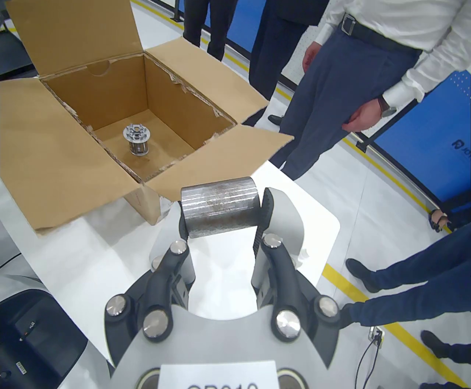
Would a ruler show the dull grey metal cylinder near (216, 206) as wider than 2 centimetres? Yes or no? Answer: Yes
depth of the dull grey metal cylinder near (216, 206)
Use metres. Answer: About 0.113 metres
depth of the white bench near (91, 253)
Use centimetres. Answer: About 32.0 centimetres
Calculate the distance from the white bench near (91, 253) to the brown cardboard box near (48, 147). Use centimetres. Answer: About 20.6 centimetres
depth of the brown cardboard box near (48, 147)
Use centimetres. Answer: About 20.7 centimetres
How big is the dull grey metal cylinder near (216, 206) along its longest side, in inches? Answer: About 2.0 inches
